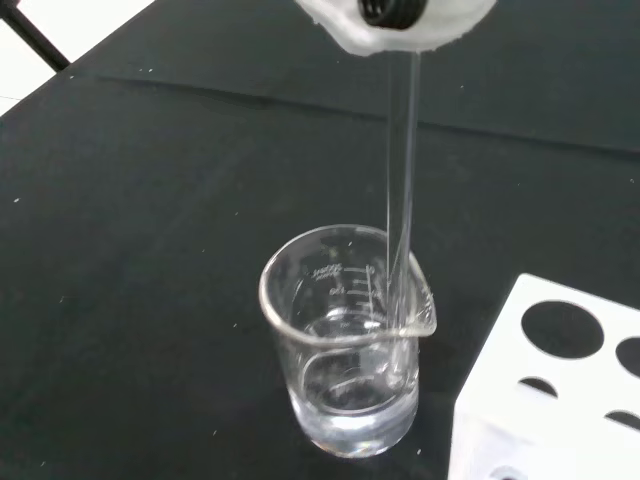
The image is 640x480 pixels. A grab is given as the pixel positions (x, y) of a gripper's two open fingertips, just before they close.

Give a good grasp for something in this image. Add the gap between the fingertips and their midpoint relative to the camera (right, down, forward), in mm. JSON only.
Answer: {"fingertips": [[246, 334], [449, 309]], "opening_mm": 90, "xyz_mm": [11, 36, 270]}

